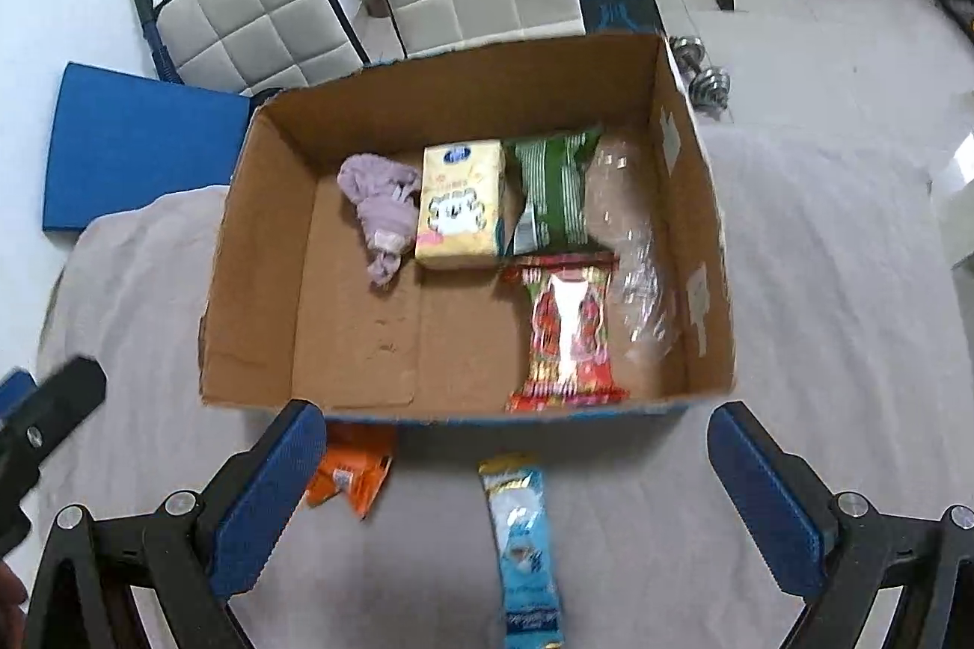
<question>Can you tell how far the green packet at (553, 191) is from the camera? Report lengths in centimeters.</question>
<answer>~31.7 cm</answer>
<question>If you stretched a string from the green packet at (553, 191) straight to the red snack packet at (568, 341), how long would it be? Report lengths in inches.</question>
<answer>~4.0 in</answer>
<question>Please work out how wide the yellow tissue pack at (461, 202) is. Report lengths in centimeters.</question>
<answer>~6.3 cm</answer>
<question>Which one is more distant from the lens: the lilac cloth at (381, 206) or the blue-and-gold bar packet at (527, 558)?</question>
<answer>the lilac cloth</answer>
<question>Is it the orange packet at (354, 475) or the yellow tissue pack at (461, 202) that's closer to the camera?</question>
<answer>the orange packet</answer>
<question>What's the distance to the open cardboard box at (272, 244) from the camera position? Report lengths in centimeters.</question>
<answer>~34.9 cm</answer>
